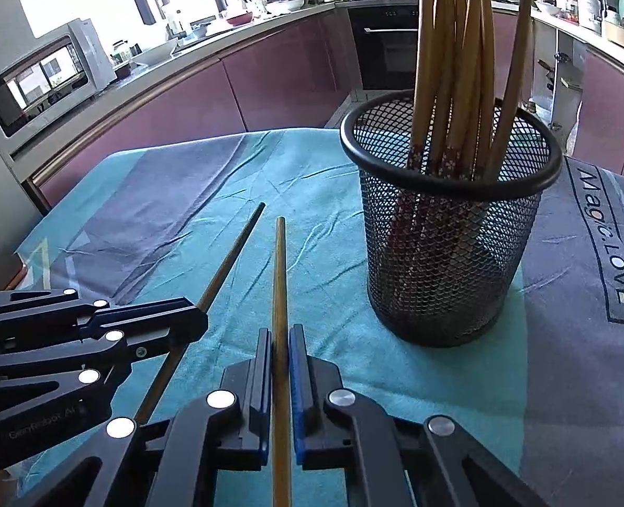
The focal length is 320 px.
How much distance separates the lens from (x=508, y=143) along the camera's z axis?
115 mm

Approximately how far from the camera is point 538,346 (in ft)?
0.433

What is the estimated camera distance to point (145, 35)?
1053mm

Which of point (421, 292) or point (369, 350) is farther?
point (369, 350)

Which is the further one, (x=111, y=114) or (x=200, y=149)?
(x=111, y=114)

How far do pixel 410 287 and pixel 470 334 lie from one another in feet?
0.152

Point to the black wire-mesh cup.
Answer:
[450,232]

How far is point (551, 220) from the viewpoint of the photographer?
183 millimetres

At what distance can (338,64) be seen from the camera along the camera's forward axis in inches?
76.32

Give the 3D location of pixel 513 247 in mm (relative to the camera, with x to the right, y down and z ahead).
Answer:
(78, -2, 106)

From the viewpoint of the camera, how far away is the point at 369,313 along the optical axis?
0.170 meters

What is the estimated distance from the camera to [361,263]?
19.5cm

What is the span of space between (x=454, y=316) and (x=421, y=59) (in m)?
0.117

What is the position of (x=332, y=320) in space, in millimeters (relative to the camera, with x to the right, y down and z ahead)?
(11, 36, 171)

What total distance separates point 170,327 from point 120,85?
83.4 centimetres

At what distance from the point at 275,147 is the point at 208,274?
0.158 m

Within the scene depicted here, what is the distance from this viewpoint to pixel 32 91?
0.494 m

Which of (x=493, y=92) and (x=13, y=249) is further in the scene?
(x=13, y=249)
